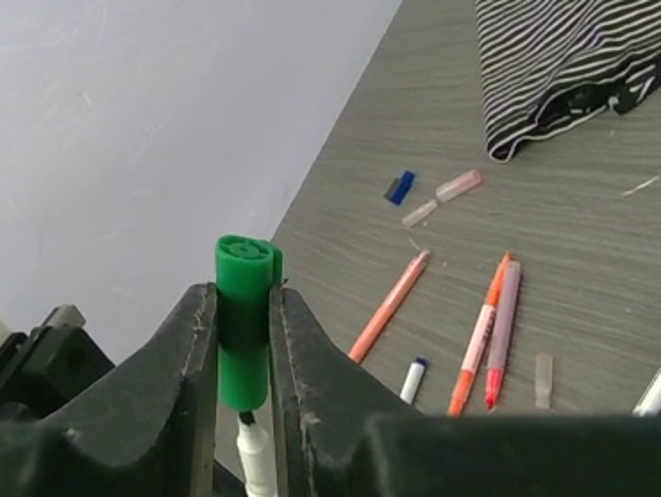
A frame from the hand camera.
What depth does the camera see pixel (x=367, y=281) at? Use metres. -> 0.640
Give the 3D distance separating pixel (x=367, y=281) and pixel (x=159, y=310). Use metres. -> 0.303
Give the depth of pixel (x=159, y=310) relative to the camera. Use metres. -> 0.826
How much distance separates the camera from pixel (x=367, y=222)? Use metres. -> 0.685
What is the depth value of pixel (x=504, y=211)? Use metres. -> 0.554
How far is pixel (x=358, y=476) from pixel (x=74, y=2)? Use metres. -> 0.779
